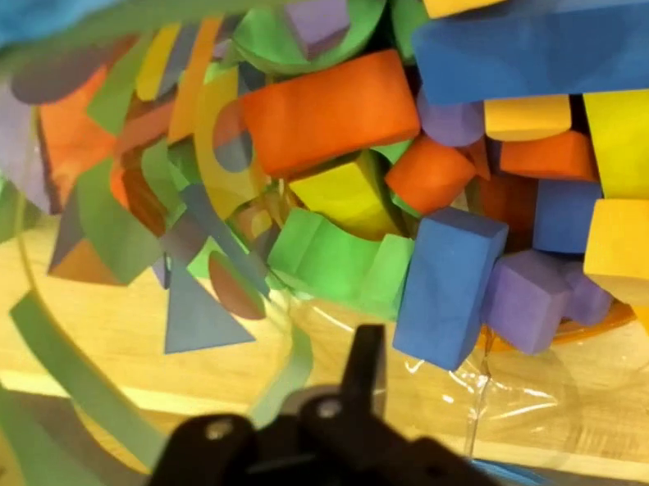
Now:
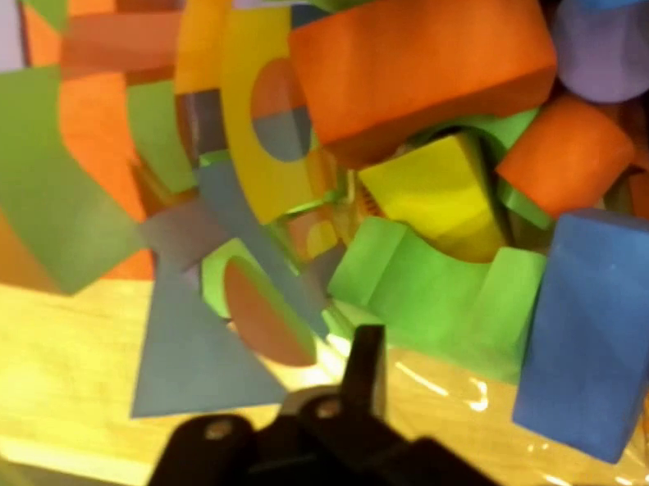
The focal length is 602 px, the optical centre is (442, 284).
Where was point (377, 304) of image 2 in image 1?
[303, 271]
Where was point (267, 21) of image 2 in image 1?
[222, 82]
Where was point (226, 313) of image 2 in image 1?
[213, 291]
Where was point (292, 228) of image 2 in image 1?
[241, 217]
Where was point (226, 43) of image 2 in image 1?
[197, 106]
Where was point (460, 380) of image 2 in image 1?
[363, 318]
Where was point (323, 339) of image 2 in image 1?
[266, 297]
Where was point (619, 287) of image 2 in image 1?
[457, 264]
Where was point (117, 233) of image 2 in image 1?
[147, 246]
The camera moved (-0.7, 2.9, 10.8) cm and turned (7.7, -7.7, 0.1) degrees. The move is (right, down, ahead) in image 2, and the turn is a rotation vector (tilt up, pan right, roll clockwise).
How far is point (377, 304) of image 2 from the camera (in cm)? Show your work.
Match in image 1: (303, 271)
Lens distortion: small
With the camera's turn undone = (303, 271) rotated by (-7.7, 7.7, -0.1) degrees = (386, 352)
Disparity in y = 352 - 304 = 48 px
Pixels from centre = 352 - 284 = 68 px
Depth = (focal length * move down - pixels from centre * move ahead) / disparity = (602 * 2.9 - 68 * 10.8) / 48 = (1745.8 - 734.4) / 48 = 1011.4 / 48 = 21.1 cm
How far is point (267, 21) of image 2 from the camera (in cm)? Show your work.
Match in image 1: (222, 82)
Lens distortion: small
With the camera's turn undone = (222, 82) rotated by (-7.7, 7.7, -0.1) degrees = (316, 175)
Disparity in y = 175 - 21 = 154 px
Pixels from centre = 175 - 284 = -109 px
Depth = (focal length * move down - pixels from centre * move ahead) / disparity = (602 * 2.9 - (-109) * 10.8) / 154 = (1745.8 - (-1177.2)) / 154 = 2923 / 154 = 19.0 cm
